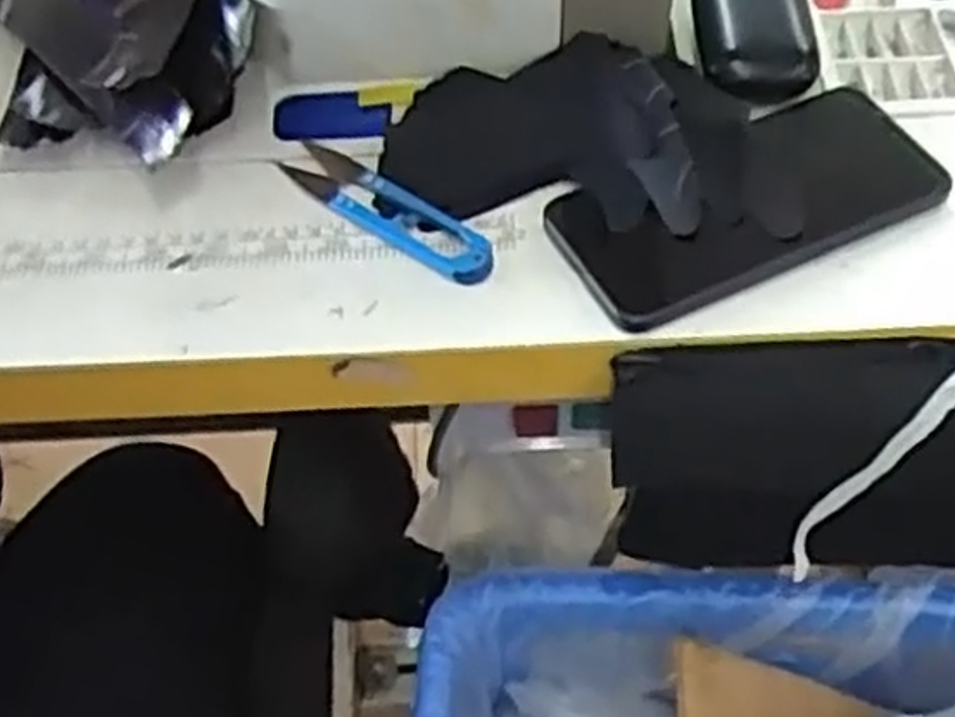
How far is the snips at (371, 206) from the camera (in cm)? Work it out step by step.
Edges: (278, 163), (485, 281)
Actual size across the line of sight ≈ 10.2 cm
Size in the image = √((485 - 278)² + (281 - 163)²) = 238 px
Focal length ≈ 1160 px
Distance from the camera = focal length × actual size / size in the image = 1160 × 10.2 / 238 = 49.7 cm
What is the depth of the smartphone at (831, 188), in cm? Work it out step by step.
Edges: (578, 275), (909, 136)
Actual size across the line of sight ≈ 15.1 cm
Size in the image = √((909 - 578)² + (275 - 136)²) = 359 px
Distance from the camera = focal length × actual size / size in the image = 1160 × 15.1 / 359 = 48.8 cm
